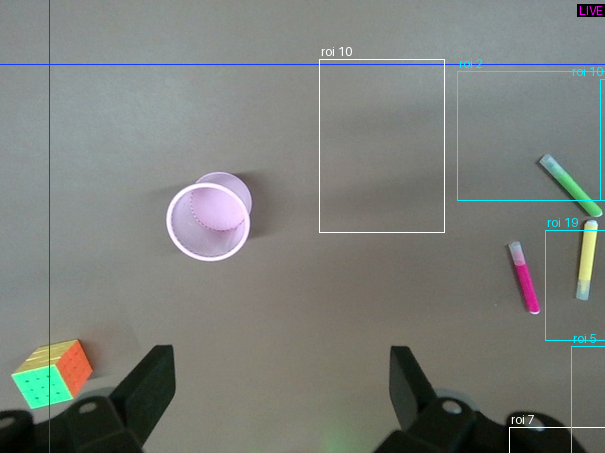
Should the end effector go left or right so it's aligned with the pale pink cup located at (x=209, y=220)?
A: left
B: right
A
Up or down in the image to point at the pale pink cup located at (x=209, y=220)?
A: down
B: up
B
